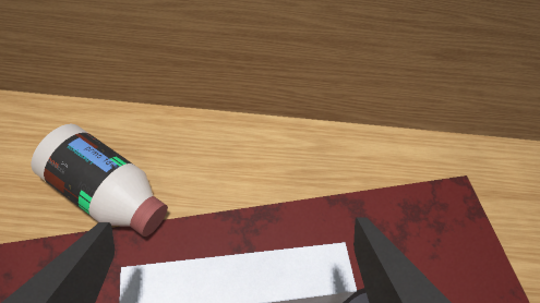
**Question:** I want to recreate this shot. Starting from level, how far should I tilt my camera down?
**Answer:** 60 deg.

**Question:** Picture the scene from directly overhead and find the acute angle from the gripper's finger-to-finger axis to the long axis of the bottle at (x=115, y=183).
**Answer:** 35 deg.

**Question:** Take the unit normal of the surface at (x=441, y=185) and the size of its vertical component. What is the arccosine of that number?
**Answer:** 0 deg.

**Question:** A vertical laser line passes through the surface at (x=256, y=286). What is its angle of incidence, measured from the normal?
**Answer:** 0 deg.

